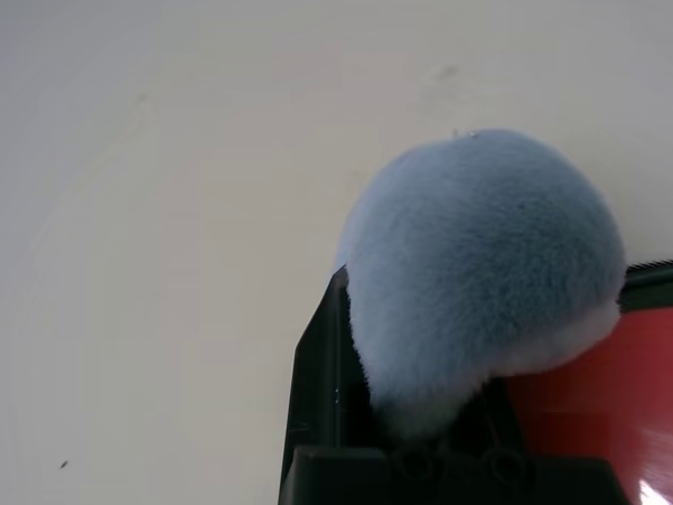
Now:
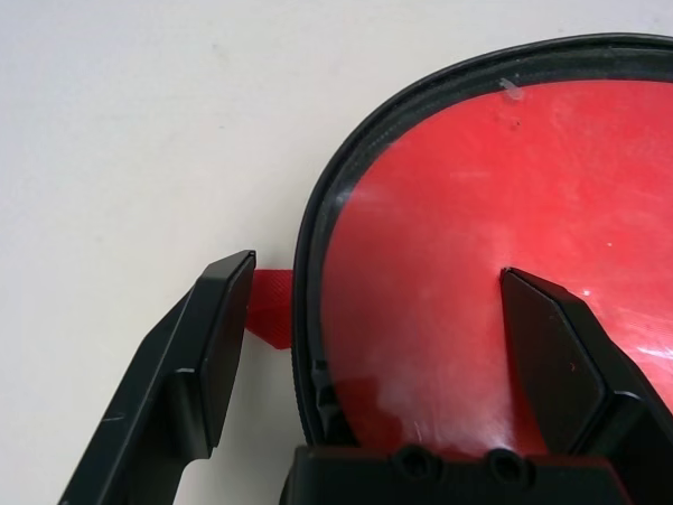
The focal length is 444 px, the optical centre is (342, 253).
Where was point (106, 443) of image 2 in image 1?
on the gripper
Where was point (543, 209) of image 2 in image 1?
out of view
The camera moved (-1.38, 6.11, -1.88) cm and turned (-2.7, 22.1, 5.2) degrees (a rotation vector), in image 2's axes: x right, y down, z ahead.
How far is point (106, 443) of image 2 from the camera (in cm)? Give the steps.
Same point in image 1: it moves with the camera, so can't triangulate
Depth by eye ~ 6.5 cm
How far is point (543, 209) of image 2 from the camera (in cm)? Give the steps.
Same point in image 1: out of view, so can't triangulate
Depth by eye ~ 12.8 cm
